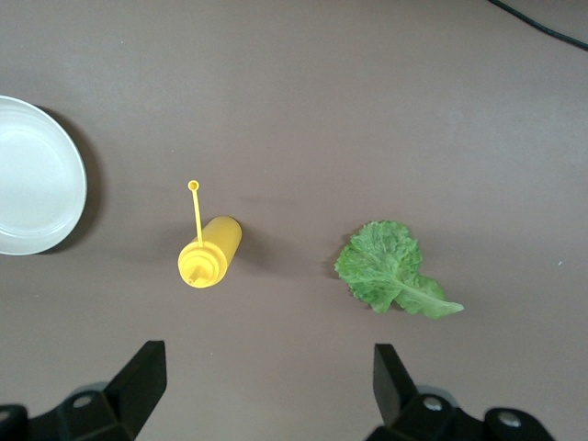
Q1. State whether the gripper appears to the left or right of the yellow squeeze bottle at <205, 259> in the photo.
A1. right

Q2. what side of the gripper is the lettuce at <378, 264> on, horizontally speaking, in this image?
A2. right

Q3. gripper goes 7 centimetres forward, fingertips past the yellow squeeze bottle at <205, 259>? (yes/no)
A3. no

